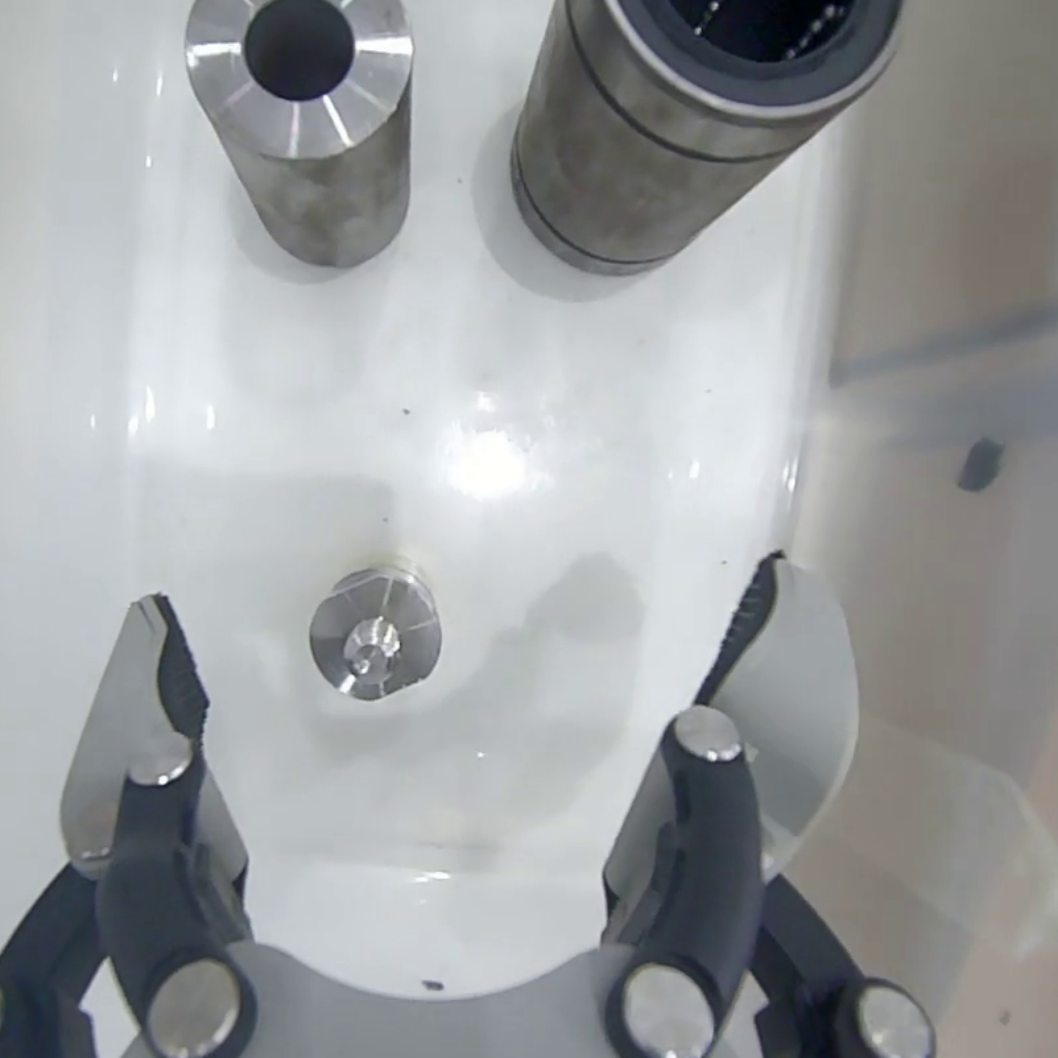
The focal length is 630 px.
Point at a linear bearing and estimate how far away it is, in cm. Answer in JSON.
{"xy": [709, 81], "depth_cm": 8.6}
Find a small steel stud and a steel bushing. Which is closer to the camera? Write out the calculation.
Small steel stud: pixel (375, 652), depth ≈ 12.3 cm
Steel bushing: pixel (302, 153), depth ≈ 10.3 cm
Comparison: 10.3 < 12.3
Closer: steel bushing
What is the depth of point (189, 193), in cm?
14.8
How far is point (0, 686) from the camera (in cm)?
16.1
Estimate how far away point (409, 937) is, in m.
0.180
